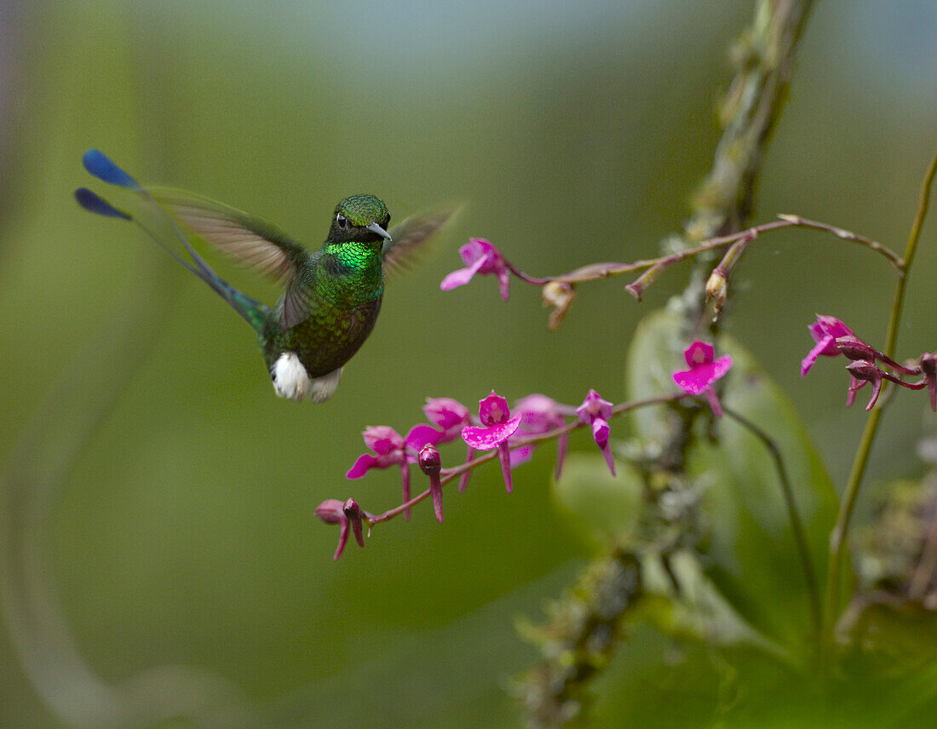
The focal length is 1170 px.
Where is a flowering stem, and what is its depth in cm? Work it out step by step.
Location: (706, 245)
Endpoints: (518, 277), (906, 257)
Apparent size = √((906 − 518)² + (277 − 257)²) = 389 px
Physical size ≈ 7.3 cm
Depth = focal length × physical size ÷ apparent size = 1170 × 7.3 ÷ 389 = 22.0 cm
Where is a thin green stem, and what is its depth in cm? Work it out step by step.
Location: (790, 513)
Endpoints: (730, 409), (822, 626)
Apparent size = √((822 − 730)² + (626 − 409)²) = 236 px
Physical size ≈ 5.8 cm
Depth = focal length × physical size ÷ apparent size = 1170 × 5.8 ÷ 236 = 28.8 cm
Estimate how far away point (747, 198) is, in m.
0.301
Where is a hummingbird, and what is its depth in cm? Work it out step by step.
Location: (306, 276)
Endpoints: (81, 188), (378, 309)
Apparent size = √((378 − 81)² + (309 − 188)²) = 321 px
Physical size ≈ 5.6 cm
Depth = focal length × physical size ÷ apparent size = 1170 × 5.6 ÷ 321 = 20.4 cm
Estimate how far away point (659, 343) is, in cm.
33.0
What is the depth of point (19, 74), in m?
0.444
